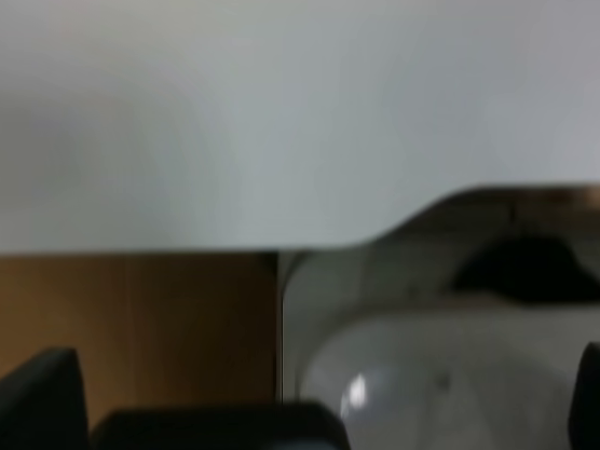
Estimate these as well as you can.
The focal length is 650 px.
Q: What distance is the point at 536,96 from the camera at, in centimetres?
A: about 20.4cm
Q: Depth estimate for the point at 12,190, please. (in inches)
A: about 7.7in
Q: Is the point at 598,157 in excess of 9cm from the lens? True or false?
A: true
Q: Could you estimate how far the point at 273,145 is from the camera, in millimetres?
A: about 199mm
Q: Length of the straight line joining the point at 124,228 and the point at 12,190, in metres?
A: about 0.033m
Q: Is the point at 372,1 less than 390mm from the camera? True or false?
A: true
